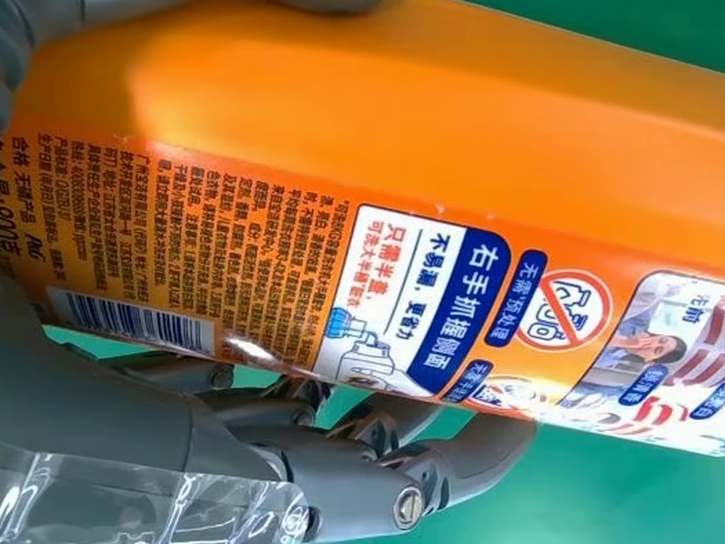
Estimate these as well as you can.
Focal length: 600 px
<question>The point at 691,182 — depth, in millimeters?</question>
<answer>Its depth is about 106 mm.</answer>
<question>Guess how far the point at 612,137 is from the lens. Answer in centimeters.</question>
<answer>The point at 612,137 sits about 10 cm away.</answer>
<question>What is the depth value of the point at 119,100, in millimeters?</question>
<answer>Somewhere near 95 mm.</answer>
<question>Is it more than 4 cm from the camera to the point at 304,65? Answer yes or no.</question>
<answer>Yes</answer>
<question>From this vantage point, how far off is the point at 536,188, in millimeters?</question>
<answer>The camera is 104 mm from the point at 536,188.</answer>
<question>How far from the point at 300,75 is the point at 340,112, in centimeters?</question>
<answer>roughly 1 cm</answer>
